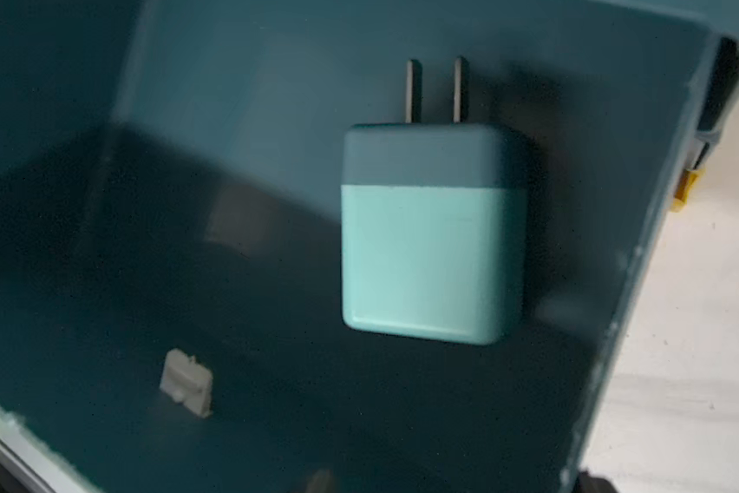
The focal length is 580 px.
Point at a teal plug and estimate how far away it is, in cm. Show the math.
Location: (434, 193)
Opposite edges: (342, 194), (526, 205)
Span in the image = √((526 - 342)² + (205 - 194)²) = 184 px
Real span ≈ 4.3 cm
Distance from the camera = focal length × real span / span in the image = 580 × 4.3 / 184 = 13.6 cm
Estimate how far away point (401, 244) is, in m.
0.132
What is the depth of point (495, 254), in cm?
12.7
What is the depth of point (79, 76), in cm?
19.0
